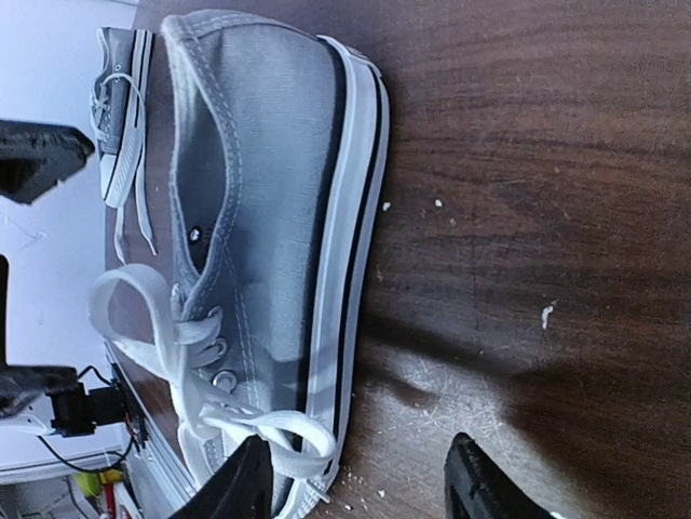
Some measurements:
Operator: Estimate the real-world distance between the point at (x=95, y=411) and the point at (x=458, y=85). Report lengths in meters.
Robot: roughly 0.619m
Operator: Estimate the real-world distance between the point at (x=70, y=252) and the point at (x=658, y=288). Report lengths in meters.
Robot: roughly 0.796m
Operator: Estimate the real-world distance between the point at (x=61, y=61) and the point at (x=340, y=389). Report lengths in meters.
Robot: roughly 0.801m
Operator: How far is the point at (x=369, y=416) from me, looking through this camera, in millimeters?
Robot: I'd say 140mm.
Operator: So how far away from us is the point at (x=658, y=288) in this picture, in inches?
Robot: It's roughly 2.8in from the lens.
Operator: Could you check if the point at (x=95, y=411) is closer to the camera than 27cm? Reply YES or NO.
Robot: NO.
